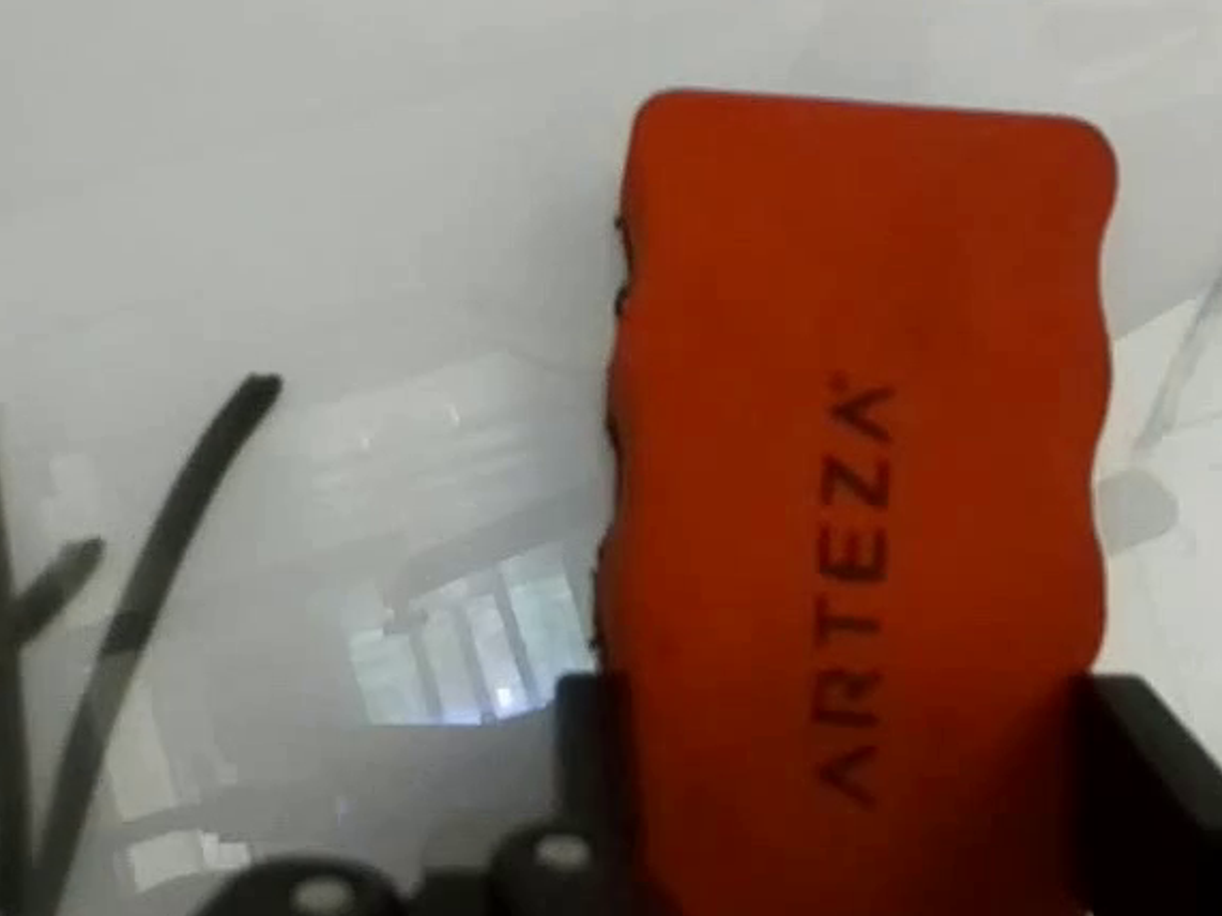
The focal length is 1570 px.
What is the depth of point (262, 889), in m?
0.117
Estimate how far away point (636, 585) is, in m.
0.163
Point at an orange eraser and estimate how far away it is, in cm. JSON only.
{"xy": [869, 527], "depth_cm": 16.5}
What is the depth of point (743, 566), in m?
0.163
